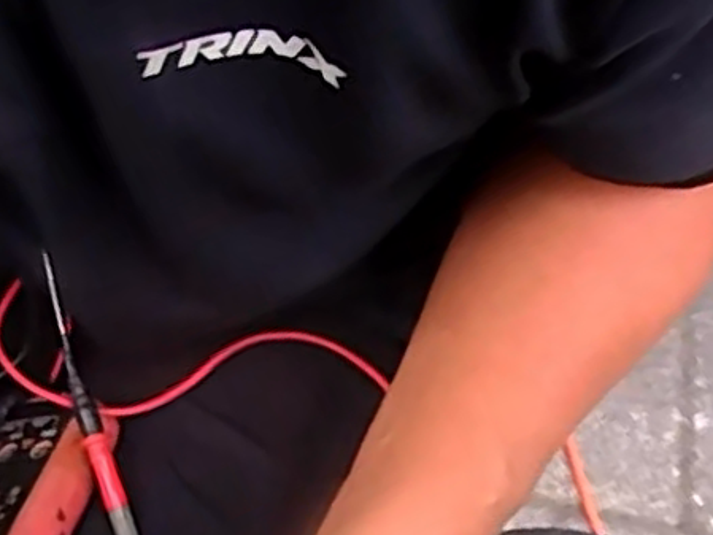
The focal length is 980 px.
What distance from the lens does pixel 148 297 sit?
377mm

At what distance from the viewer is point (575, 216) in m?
0.374

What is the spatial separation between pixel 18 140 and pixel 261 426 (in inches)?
7.70

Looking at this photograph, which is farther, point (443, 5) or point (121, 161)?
point (121, 161)

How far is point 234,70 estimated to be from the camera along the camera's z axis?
25.4cm

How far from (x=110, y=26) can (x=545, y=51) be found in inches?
4.15

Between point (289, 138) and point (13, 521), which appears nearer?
point (289, 138)

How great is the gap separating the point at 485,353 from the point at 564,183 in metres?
0.076

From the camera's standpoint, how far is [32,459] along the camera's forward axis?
409 mm

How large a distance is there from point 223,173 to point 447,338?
4.85 inches

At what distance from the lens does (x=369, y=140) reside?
0.940ft

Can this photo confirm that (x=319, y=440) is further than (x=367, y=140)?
Yes

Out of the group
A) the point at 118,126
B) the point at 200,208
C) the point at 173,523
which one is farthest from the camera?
the point at 173,523

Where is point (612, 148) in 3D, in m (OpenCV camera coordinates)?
(0.085, -0.040, 0.332)

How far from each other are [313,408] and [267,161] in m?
0.189

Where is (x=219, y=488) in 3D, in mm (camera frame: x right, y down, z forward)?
(-61, 98, 432)

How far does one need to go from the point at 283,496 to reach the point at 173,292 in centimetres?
11.9

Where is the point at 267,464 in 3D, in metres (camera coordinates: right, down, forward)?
(-0.040, 0.089, 0.440)

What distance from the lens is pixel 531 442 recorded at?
1.136 ft

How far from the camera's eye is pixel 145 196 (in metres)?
0.310

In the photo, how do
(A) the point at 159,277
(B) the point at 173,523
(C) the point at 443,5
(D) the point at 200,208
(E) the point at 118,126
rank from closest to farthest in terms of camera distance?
1. (C) the point at 443,5
2. (E) the point at 118,126
3. (D) the point at 200,208
4. (A) the point at 159,277
5. (B) the point at 173,523

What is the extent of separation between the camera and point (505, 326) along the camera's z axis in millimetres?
363

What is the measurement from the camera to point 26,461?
40.8cm
